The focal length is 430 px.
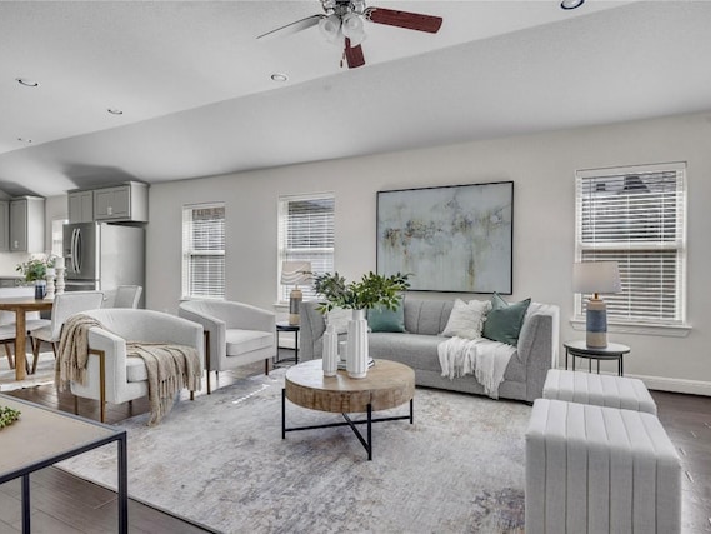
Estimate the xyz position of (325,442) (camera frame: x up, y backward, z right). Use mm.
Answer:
(-1142, -2801, -193)

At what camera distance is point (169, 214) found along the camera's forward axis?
7029mm

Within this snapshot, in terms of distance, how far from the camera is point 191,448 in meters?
2.72

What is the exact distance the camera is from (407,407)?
3.48 metres

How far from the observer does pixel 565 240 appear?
418 cm

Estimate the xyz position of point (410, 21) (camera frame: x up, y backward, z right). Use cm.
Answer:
(128, -222, 29)

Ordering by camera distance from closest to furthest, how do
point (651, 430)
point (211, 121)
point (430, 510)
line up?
point (651, 430)
point (430, 510)
point (211, 121)

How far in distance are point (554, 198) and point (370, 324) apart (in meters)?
2.28

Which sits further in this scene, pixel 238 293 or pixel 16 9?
pixel 238 293

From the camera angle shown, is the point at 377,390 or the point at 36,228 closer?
the point at 377,390

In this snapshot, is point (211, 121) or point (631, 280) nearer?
point (631, 280)

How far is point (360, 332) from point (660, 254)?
299cm

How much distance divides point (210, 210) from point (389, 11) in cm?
513

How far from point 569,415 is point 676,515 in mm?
481

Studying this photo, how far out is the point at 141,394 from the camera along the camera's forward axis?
3.15 metres

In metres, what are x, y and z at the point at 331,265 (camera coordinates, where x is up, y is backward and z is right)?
(0.02, -5.60, -0.30)

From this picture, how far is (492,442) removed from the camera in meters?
2.76

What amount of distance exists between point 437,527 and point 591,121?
379cm

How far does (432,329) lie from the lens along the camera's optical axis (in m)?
4.52

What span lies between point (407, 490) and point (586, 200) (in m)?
3.32

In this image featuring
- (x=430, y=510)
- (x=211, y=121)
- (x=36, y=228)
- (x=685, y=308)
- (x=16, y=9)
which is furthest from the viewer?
(x=36, y=228)

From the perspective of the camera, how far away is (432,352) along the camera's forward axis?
3.88 meters

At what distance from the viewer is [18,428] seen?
146cm
